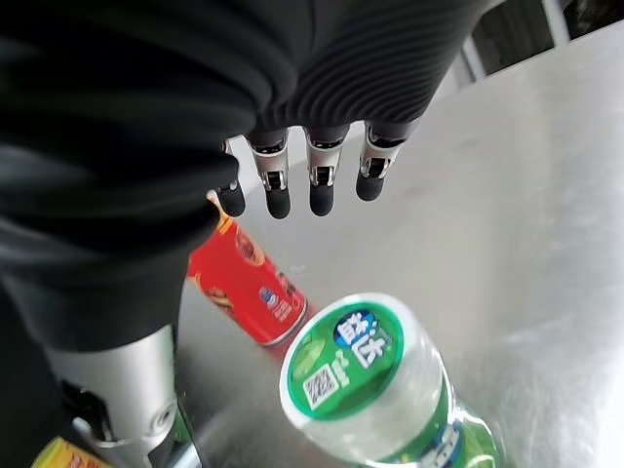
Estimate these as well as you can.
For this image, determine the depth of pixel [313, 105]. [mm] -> 79
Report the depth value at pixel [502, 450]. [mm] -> 149
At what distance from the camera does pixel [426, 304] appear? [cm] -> 24.4
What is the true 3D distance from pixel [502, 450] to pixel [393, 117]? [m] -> 0.166
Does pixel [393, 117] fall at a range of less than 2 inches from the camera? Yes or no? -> No.
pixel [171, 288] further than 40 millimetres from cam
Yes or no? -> Yes.
